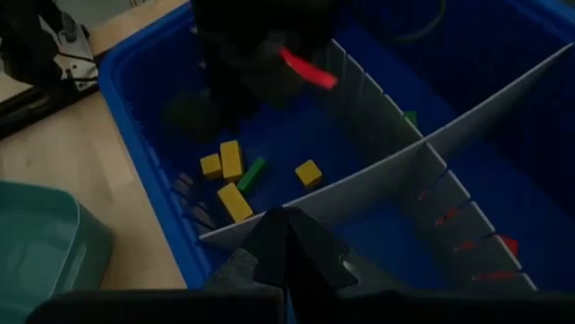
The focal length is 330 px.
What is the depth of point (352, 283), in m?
0.06
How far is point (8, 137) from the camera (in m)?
0.65
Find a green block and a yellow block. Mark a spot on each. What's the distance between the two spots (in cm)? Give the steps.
Green block: at (248, 179), depth ≈ 50.5 cm
Yellow block: at (230, 149), depth ≈ 52.6 cm
Gap across the image ≈ 5.5 cm
Depth gap = 52.6 − 50.5 = 2.1 cm
Distance = √(gap across the image² + depth gap²) = √(5.5² + 2.1²) = 5.9 cm
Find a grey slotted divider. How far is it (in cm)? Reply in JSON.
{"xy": [408, 177], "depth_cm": 38.1}
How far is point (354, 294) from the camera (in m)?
0.06
